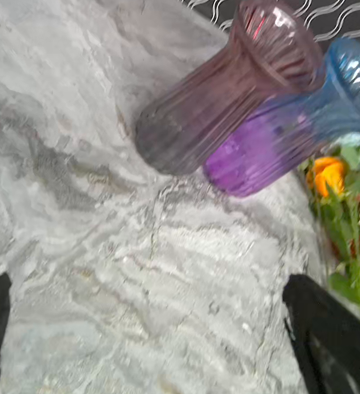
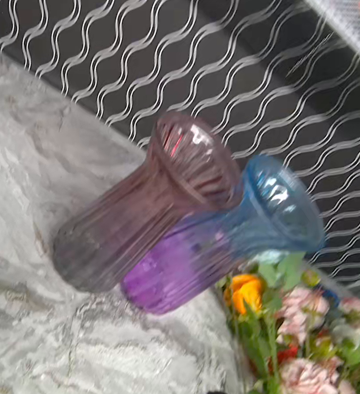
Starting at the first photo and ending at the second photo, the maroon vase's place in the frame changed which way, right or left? left
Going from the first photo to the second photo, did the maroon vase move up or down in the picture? down
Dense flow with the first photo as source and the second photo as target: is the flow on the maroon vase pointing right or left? left
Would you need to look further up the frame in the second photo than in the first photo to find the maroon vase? no
